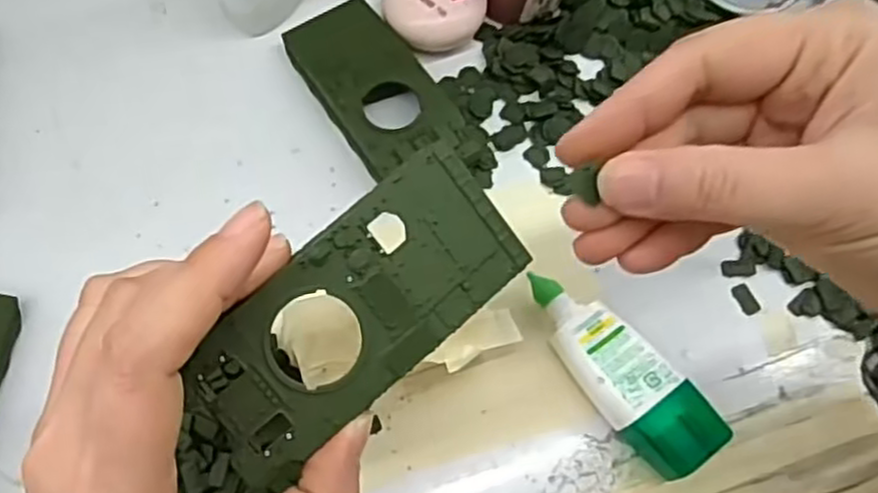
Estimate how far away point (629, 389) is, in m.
0.289
